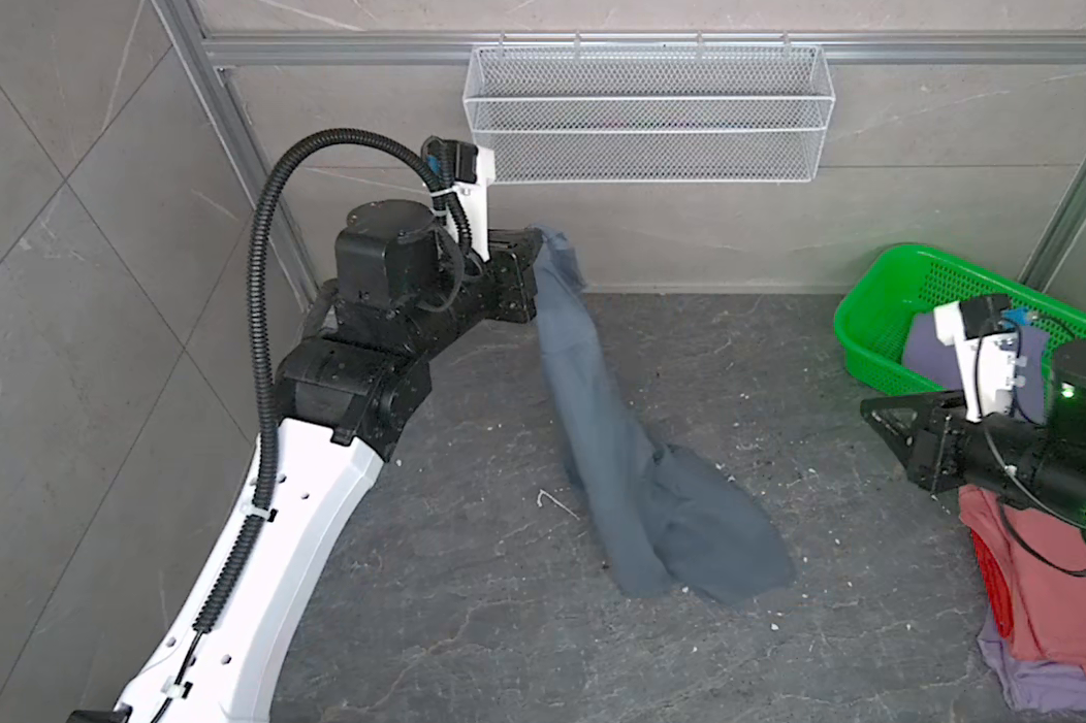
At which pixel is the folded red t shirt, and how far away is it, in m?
(990, 563), 0.888 m
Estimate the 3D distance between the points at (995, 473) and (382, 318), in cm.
43.8
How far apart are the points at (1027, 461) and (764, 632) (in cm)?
45.1
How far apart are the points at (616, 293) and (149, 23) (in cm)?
69.3
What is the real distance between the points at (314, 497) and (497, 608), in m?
0.511
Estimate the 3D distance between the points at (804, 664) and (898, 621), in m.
0.127
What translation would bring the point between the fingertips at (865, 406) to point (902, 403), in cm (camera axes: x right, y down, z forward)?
1.3, -0.6, -5.4
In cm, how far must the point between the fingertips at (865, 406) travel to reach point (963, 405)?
10.8
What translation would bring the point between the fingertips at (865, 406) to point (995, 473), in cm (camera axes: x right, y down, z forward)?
5.7, 4.0, -11.6
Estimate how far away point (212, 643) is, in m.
0.404
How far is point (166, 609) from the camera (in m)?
0.902
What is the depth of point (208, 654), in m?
0.402
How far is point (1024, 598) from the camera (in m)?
0.837
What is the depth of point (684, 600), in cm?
90.5
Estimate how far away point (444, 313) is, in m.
0.555
